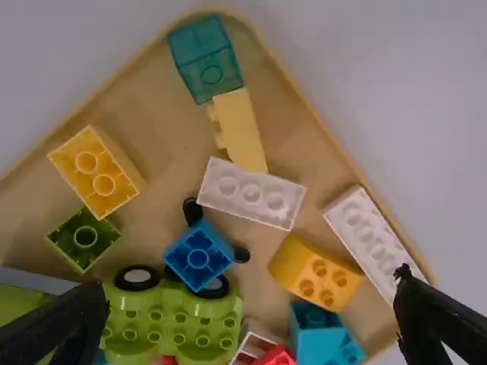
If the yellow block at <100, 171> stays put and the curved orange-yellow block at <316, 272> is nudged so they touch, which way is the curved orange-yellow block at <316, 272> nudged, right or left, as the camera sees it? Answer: left
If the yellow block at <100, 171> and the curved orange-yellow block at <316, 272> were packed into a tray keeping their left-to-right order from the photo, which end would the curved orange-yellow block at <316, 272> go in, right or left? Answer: right
